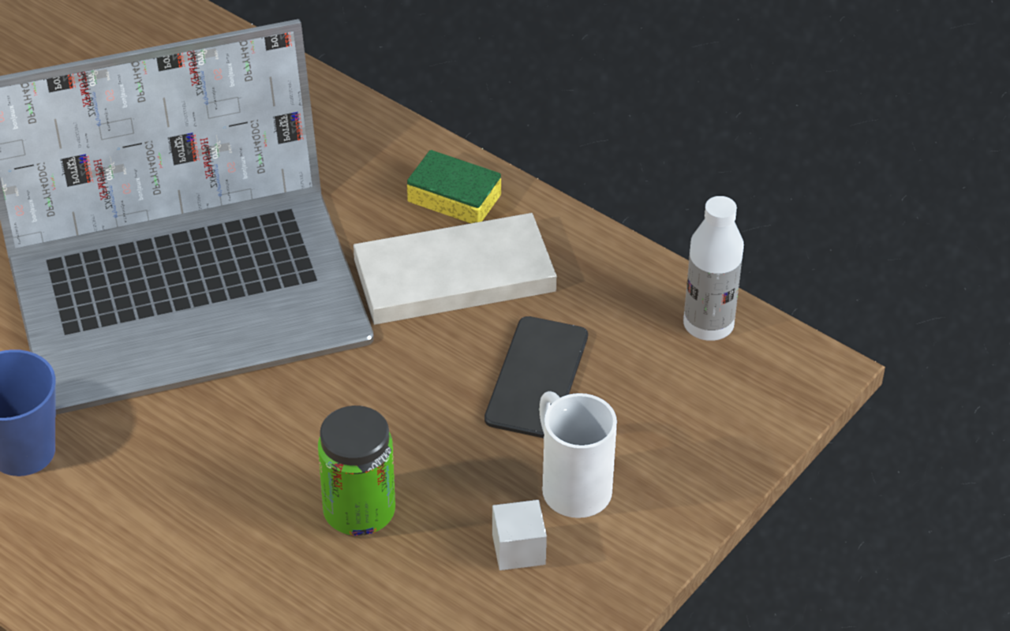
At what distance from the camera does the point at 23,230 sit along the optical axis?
2.39m

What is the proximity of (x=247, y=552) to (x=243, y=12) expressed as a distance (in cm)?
216.0

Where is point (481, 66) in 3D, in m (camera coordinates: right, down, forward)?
(-0.041, -0.440, 4.060)

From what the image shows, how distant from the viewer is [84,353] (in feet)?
7.57

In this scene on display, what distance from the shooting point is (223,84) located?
2365 millimetres

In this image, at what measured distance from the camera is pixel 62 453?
2.23 m

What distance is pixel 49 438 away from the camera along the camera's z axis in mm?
2197

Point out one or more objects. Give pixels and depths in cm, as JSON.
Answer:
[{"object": "jar", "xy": [357, 470], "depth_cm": 209.3}, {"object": "box", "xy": [454, 268], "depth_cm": 237.7}]

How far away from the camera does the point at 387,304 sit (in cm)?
234.2

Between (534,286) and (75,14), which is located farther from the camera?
(75,14)

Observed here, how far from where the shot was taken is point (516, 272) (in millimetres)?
2374

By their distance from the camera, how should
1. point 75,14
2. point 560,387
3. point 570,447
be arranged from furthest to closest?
point 75,14 → point 560,387 → point 570,447

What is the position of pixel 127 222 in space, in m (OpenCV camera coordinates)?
(-0.397, -0.098, 2.420)

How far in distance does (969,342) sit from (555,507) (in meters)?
1.59

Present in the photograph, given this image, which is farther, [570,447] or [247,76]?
[247,76]

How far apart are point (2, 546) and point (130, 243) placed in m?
0.40

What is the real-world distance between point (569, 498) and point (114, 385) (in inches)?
18.62

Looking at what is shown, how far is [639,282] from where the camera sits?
239.9cm
